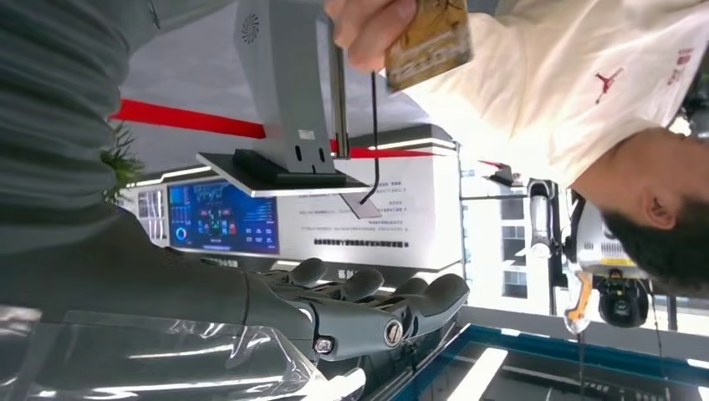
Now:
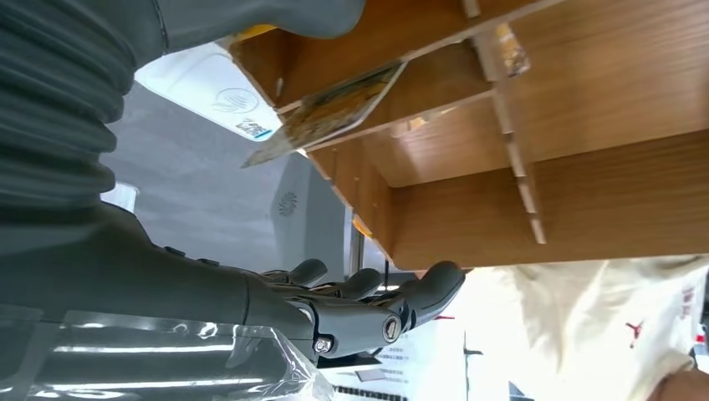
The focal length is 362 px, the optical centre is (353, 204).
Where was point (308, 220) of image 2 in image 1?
[275, 42]
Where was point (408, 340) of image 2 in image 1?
[406, 194]
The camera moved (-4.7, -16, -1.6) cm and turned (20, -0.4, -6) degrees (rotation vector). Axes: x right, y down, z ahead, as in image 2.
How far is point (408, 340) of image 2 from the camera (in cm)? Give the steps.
Same point in image 1: (406, 194)
Lens distortion: small
Corrected for the turn = (406, 194) rotated by (-20, 0.4, 6) degrees = (406, 331)
Disparity in y = 331 - 340 = -9 px, too small to triangulate
Depth by eye ≈ 503.7 cm
